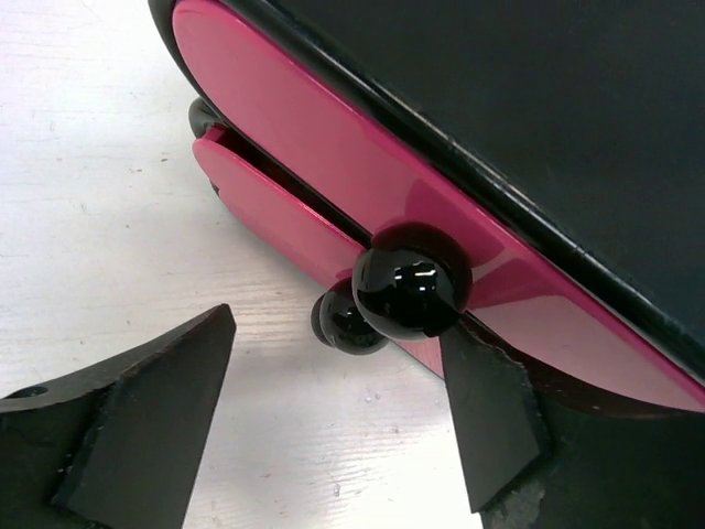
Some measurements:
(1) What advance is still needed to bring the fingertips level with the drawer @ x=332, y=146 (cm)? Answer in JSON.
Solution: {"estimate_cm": 1.1}
